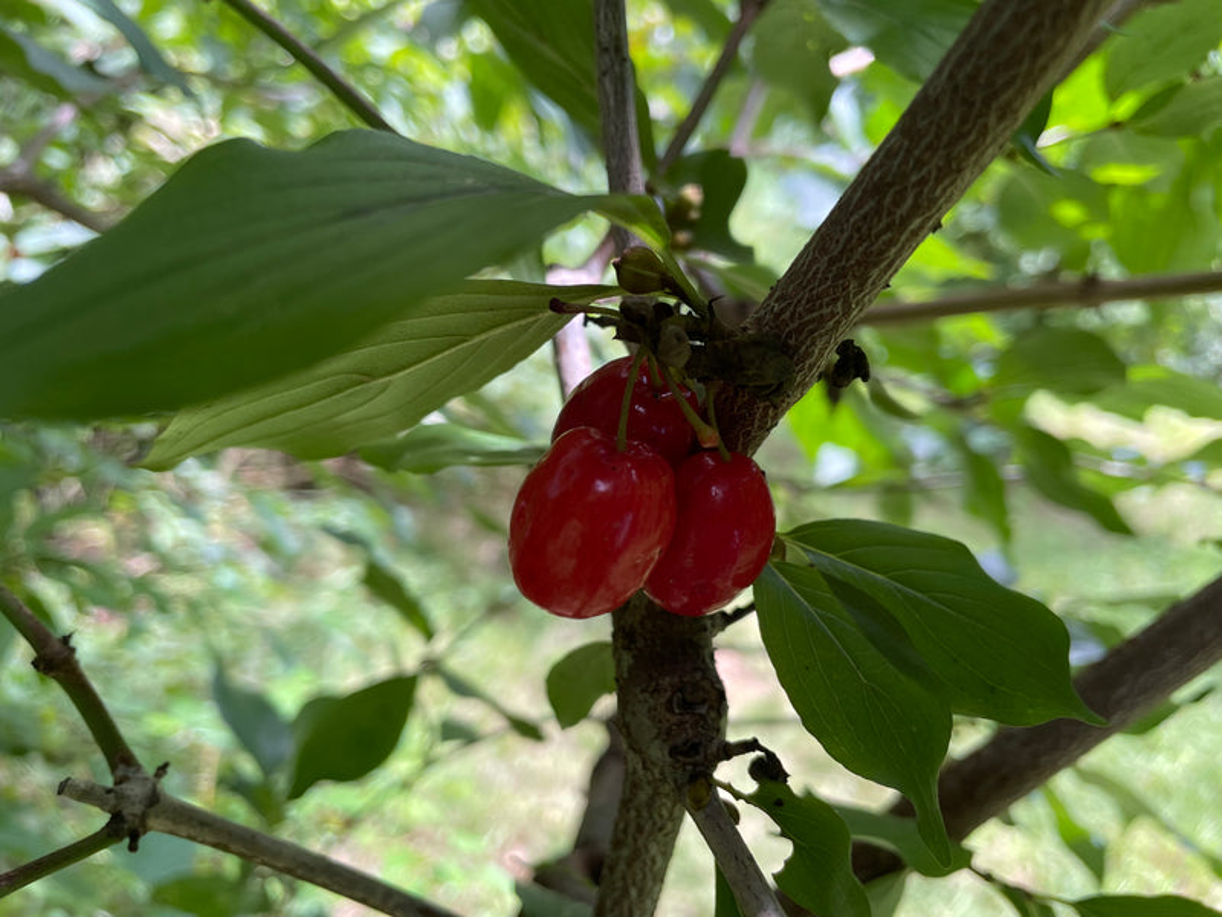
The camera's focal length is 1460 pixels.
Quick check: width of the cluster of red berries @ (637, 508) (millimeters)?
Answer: 24
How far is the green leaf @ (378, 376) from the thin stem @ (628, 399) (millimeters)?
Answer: 26
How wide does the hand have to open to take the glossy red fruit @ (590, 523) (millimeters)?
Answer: 14
